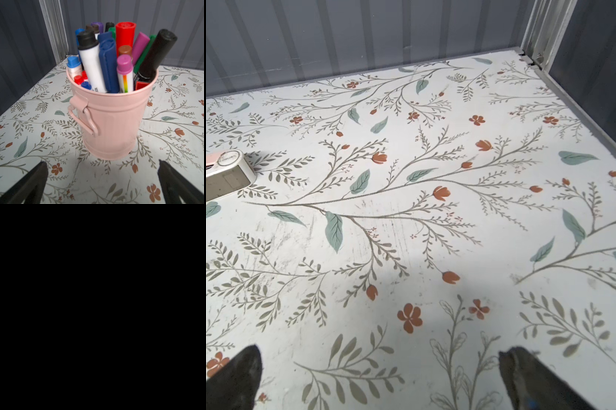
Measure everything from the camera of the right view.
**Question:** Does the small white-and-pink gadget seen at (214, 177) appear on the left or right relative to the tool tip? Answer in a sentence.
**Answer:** Relative to the end effector, the small white-and-pink gadget seen at (214, 177) falls on the left.

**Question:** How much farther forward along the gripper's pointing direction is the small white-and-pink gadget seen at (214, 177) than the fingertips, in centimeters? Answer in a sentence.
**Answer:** Only counting the approach direction, the small white-and-pink gadget seen at (214, 177) is forward of the fingertip plane by 16 cm.

